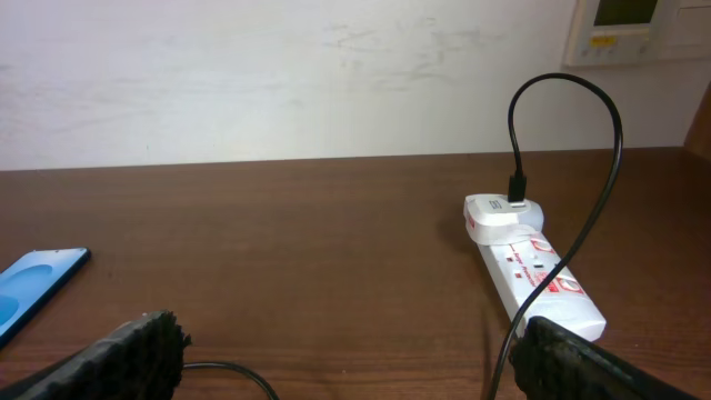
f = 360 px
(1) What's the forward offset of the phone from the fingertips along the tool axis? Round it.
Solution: 23 cm
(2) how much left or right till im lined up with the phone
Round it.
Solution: Left by 33 cm
